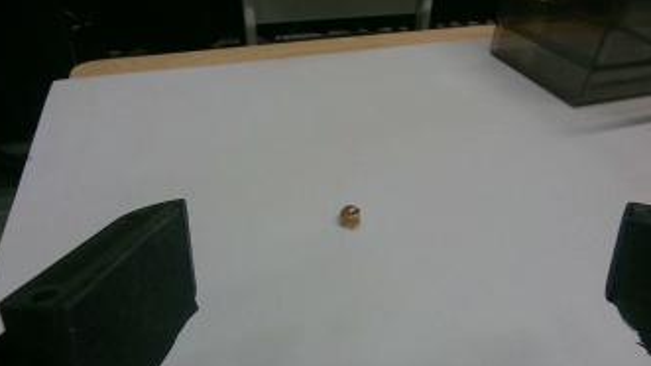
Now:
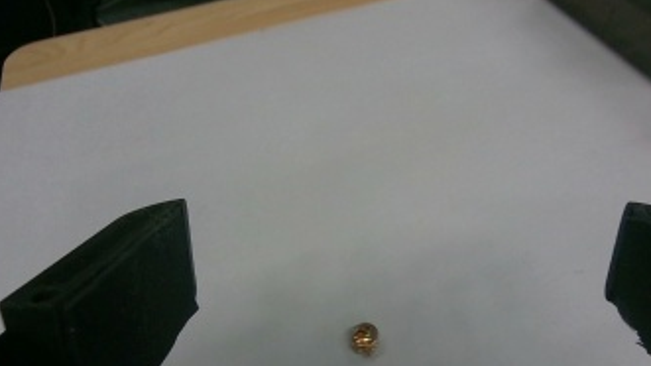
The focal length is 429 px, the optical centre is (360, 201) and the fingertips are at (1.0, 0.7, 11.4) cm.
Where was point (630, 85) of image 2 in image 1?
[551, 106]
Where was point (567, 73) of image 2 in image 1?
[506, 97]
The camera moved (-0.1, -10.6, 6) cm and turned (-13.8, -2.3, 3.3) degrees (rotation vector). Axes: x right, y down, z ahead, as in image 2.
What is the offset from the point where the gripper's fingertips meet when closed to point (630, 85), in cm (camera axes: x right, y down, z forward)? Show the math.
Same point in image 1: (551, 106)
Lens distortion: small
With the camera's turn undone = (551, 106) rotated by (13.8, 2.3, -3.3) degrees = (582, -27)
Disparity in y = -27 − 85 = -112 px
Pixels from centre = -27 − 201 = -228 px
Depth = (focal length × move down − pixels from centre × move ahead) / disparity = (429 × (-10.6) − (-228) × 6) / (-112) = (-4547.4 − (-1368)) / (-112) = -3179.4 / (-112) = 28.4 cm
Right of the camera ≈ 18.1 cm
Down from the camera ≈ -7.7 cm
Offset = (right, down, depth) − fingertips = (18.1, -7.7, 28.4) − (1.0, 0.7, 11.4) = (17.1, -8.4, 17.0) cm
Between the fingers? no
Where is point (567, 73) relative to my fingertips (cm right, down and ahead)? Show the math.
Same point in image 1: (506, 97)
Lens distortion: small
With the camera's turn undone = (506, 97) rotated by (13.8, 2.3, -3.3) degrees = (531, -34)
Disparity in y = -34 − 73 = -107 px
Pixels from centre = -34 − 201 = -235 px
Depth = (focal length × move down − pixels from centre × move ahead) / disparity = (429 × (-10.6) − (-235) × 6) / (-107) = (-4547.4 − (-1410)) / (-107) = -3137.4 / (-107) = 29.3 cm
Right of the camera ≈ 14.3 cm
Down from the camera ≈ -8.8 cm
Offset = (right, down, depth) − fingertips = (14.3, -8.8, 29.3) − (1.0, 0.7, 11.4) = (13.3, -9.5, 17.9) cm
Between the fingers? no
